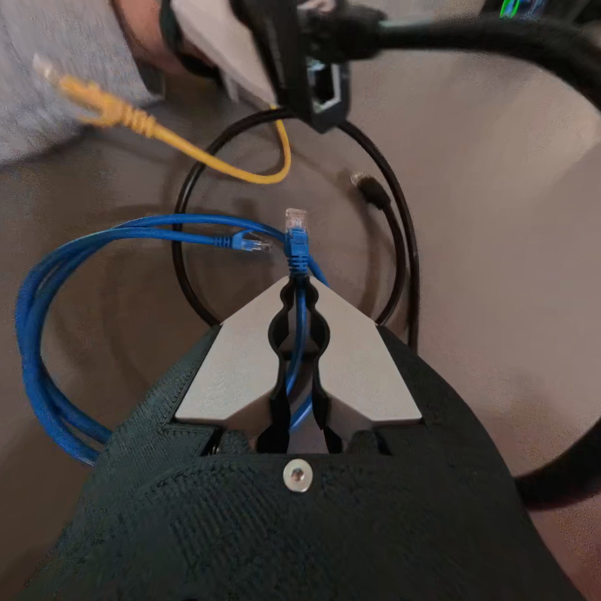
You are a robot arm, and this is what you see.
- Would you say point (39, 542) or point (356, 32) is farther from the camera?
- Point (39, 542)
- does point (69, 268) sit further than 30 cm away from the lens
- No
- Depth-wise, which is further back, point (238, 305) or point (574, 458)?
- Point (238, 305)
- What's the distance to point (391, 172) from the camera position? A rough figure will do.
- 19 cm
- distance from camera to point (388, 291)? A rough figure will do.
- 18 cm
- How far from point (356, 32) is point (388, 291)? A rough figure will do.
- 13 cm
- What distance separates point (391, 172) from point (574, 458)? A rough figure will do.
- 18 cm
